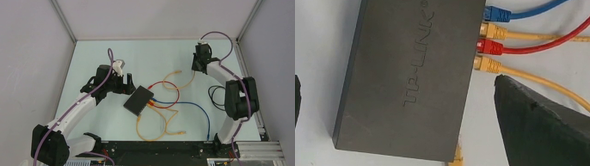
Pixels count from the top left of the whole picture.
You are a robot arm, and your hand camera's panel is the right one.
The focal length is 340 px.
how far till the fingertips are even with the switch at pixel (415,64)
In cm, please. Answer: 7.3
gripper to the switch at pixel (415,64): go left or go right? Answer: right
